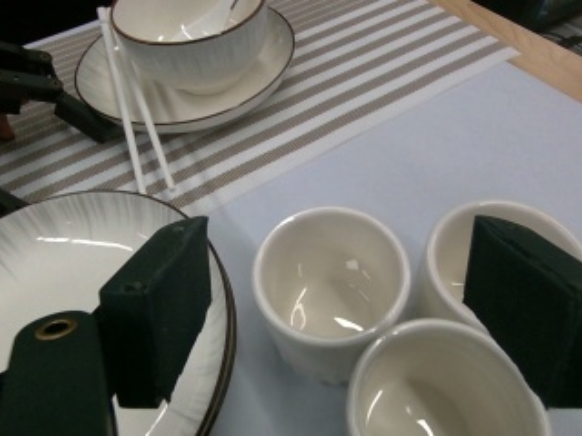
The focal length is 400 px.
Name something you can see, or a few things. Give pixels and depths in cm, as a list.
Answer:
- cups (331, 280): 21.7 cm

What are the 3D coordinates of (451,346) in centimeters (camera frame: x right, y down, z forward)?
(6.0, 4.8, 14.6)

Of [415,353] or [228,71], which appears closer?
[415,353]

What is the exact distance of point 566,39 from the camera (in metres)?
1.420

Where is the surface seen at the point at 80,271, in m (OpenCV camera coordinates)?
(-0.124, 0.032, 0.238)

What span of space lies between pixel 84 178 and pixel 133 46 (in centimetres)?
10.3

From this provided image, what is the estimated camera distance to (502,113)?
295mm

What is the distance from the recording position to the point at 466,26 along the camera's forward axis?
36.8 cm

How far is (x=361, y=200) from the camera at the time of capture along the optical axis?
26.1cm

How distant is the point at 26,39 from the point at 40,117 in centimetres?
18.6

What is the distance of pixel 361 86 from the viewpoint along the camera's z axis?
12.98 inches

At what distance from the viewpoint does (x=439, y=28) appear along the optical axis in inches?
14.51

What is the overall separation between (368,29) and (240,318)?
0.303 m

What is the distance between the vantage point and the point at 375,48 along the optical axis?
1.180 ft

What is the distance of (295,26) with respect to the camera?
39.3 centimetres

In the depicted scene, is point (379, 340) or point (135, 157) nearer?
point (379, 340)

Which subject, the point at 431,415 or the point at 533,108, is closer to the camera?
the point at 431,415

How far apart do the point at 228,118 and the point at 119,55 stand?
0.128 metres
